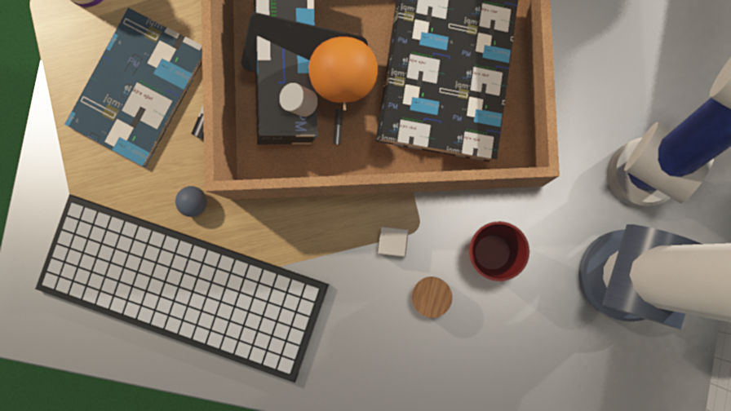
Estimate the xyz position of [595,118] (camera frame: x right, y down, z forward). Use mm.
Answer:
(290, -110, 1001)

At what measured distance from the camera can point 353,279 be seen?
3.304 ft

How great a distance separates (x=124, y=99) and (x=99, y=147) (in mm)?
73

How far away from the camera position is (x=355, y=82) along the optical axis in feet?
2.935

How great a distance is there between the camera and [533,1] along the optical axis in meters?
0.950

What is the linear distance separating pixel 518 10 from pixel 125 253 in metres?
0.591

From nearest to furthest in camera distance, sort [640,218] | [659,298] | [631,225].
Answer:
1. [659,298]
2. [631,225]
3. [640,218]

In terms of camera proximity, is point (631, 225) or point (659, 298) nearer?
point (659, 298)

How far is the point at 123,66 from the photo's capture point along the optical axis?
1.035 meters

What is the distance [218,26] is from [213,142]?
0.492 feet

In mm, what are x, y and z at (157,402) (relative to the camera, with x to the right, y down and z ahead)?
(-494, 469, 1888)

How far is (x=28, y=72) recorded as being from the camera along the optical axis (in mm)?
1972

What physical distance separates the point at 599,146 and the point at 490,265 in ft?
0.666

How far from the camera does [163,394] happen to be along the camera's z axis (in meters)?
1.888

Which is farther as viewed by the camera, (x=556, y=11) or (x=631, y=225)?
(x=556, y=11)

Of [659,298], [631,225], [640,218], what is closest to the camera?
[659,298]

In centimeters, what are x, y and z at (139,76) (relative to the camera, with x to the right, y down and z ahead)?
(-29.4, -16.8, 103.2)

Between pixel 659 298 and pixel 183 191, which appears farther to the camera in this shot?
pixel 183 191

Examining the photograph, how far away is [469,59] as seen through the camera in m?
0.933

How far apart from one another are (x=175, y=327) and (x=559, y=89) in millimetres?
571

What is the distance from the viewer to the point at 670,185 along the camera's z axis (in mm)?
860

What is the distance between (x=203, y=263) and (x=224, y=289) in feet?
0.139

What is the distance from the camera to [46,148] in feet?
3.438
